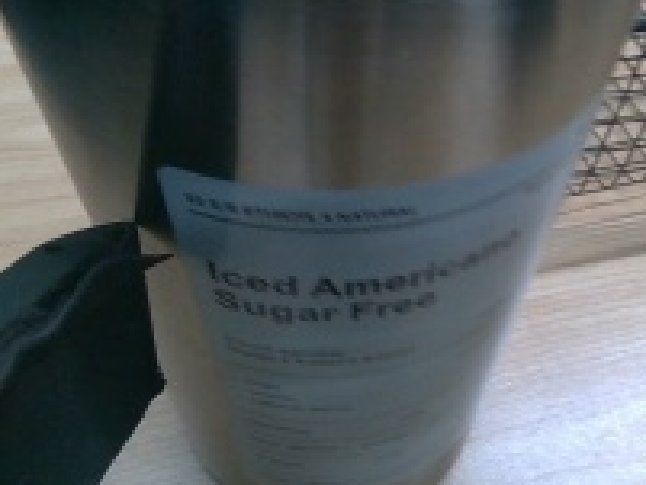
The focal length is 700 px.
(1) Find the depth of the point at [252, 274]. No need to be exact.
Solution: approximately 4 inches
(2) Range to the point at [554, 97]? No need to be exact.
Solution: approximately 3 inches
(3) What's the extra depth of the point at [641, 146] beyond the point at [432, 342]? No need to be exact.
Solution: approximately 6 inches
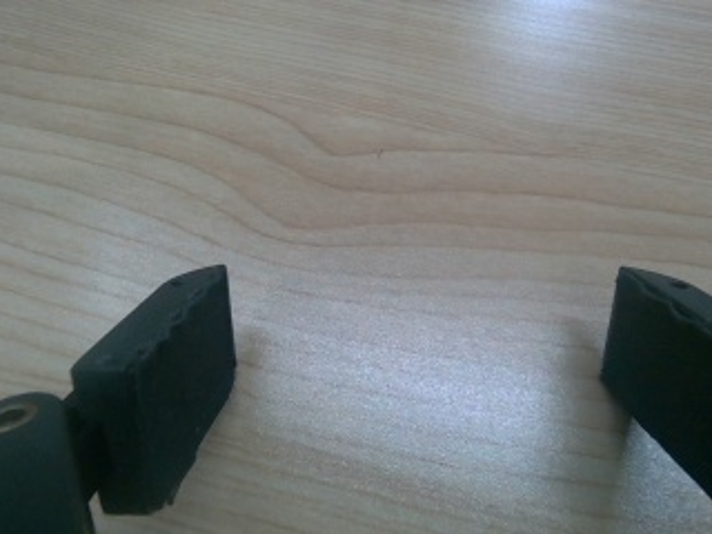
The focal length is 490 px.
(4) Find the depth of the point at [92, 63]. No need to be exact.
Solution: approximately 6 inches
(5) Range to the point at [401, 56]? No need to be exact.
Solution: approximately 6 inches
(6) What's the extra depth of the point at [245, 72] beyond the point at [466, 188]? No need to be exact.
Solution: approximately 1 inch
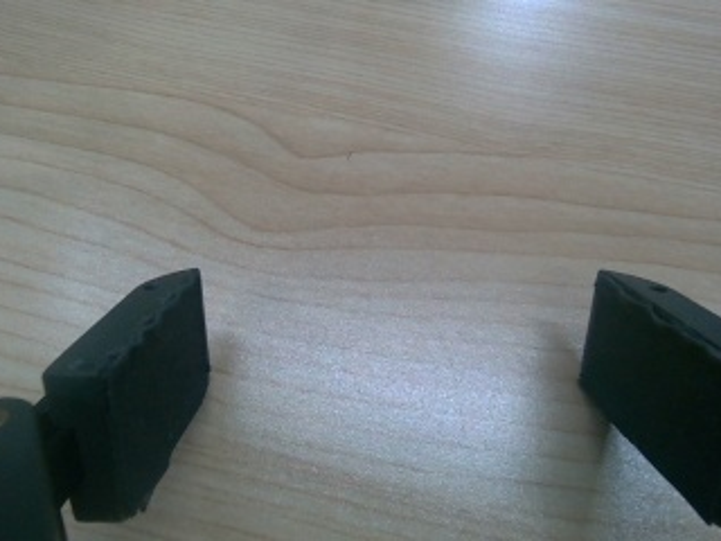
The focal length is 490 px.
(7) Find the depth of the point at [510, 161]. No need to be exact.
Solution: approximately 5 inches
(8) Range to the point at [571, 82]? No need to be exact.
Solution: approximately 6 inches
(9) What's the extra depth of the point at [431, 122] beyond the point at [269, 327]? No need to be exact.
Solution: approximately 1 inch
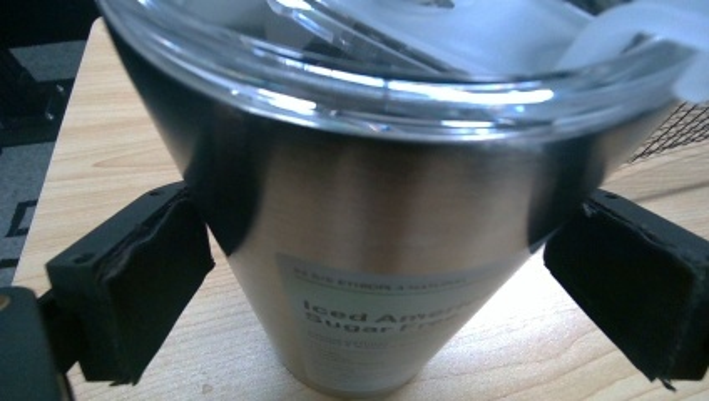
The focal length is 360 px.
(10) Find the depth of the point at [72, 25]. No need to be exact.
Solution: approximately 41 inches
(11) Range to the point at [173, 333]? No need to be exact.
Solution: approximately 7 inches
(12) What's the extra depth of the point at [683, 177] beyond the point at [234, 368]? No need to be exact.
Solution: approximately 3 inches
